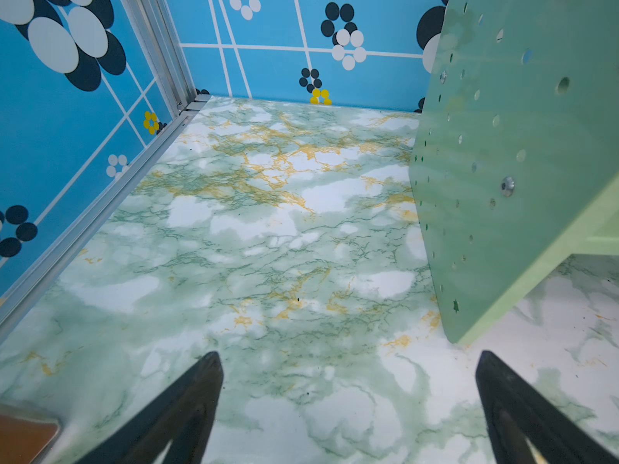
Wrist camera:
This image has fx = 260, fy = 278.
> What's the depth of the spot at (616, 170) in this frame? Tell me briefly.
Estimated at 6.5 centimeters.
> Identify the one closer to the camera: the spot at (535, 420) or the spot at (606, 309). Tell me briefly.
It looks like the spot at (535, 420) is nearer.
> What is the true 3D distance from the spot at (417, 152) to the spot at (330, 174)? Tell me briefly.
It's about 10.3 centimeters.
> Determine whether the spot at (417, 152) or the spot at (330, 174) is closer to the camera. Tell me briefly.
Looks like the spot at (417, 152).
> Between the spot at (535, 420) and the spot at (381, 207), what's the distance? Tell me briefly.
It comes to 22.7 centimeters.
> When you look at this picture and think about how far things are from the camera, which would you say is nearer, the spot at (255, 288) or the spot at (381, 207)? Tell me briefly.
I'd say the spot at (255, 288).
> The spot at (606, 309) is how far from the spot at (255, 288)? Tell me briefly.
Around 29.8 centimeters, point to point.
